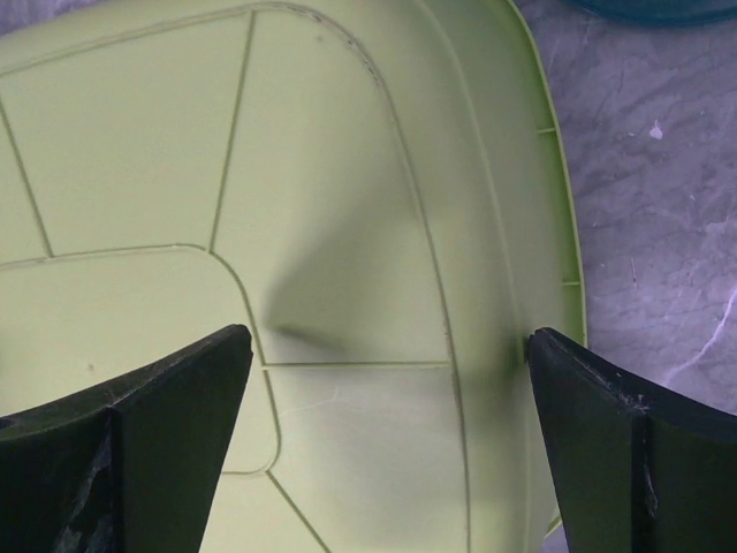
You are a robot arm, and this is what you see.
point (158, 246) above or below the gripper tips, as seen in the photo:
Above.
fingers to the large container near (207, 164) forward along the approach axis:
3.8 cm.
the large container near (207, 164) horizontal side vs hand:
Left.
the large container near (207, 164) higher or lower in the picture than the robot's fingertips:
Higher.
